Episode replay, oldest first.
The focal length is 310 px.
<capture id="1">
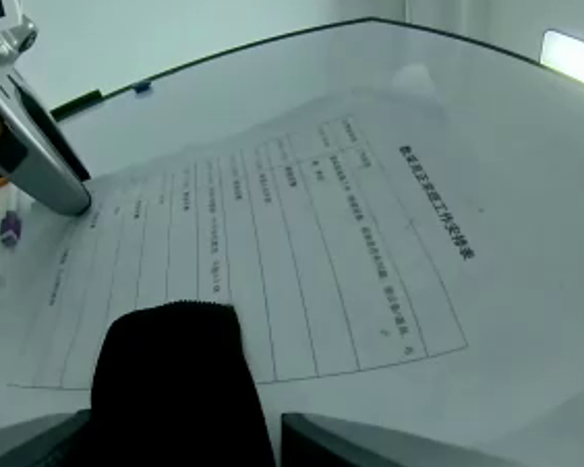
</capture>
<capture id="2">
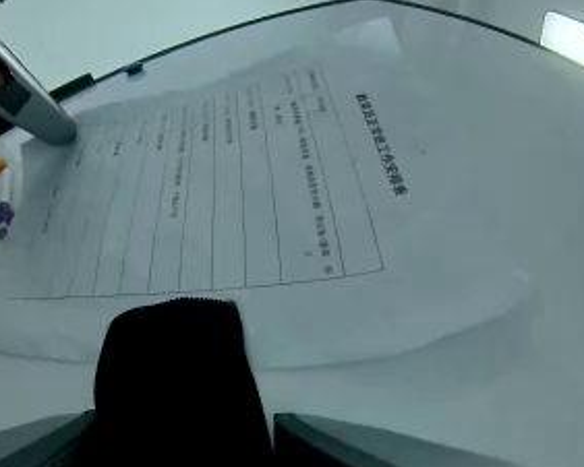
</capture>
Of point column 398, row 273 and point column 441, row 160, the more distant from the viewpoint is point column 441, row 160.
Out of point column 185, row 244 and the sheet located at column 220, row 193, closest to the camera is point column 185, row 244.
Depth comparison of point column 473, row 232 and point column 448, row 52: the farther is point column 448, row 52.
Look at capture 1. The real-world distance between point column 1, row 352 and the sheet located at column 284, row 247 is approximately 17.1 centimetres.
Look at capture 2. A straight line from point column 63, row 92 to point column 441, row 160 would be 49.3 centimetres long.
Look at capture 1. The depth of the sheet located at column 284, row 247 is 16.6 centimetres.
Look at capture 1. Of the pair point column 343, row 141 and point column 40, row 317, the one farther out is point column 343, row 141.
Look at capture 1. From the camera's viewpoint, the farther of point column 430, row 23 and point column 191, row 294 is point column 430, row 23.
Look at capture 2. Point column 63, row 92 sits 37.3 centimetres from the camera.
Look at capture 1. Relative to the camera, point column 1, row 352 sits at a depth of 11.5 centimetres.
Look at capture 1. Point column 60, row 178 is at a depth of 16.7 centimetres.
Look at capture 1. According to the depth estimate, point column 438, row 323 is 13.4 centimetres from the camera.
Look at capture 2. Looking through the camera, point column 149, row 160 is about 20.9 centimetres away.
